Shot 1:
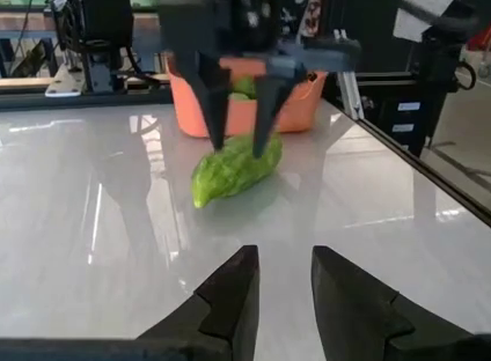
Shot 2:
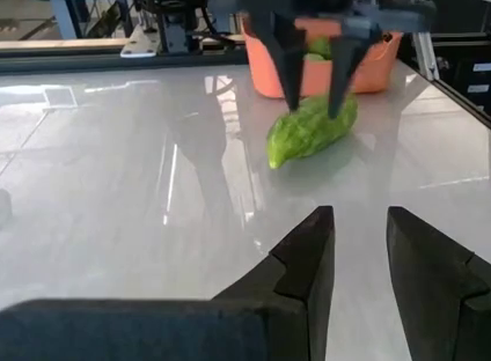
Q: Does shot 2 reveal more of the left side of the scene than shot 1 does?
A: yes
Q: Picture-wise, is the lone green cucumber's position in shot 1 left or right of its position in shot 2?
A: left
